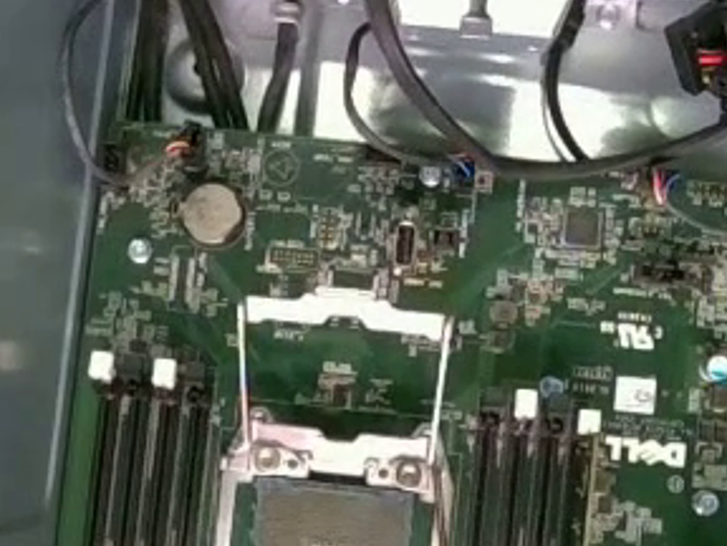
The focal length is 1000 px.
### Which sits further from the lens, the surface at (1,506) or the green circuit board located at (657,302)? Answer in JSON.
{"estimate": "green circuit board located at (657,302)"}

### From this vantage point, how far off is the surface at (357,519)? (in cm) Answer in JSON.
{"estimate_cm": 31.9}

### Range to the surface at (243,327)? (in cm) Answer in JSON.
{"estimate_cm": 32.9}

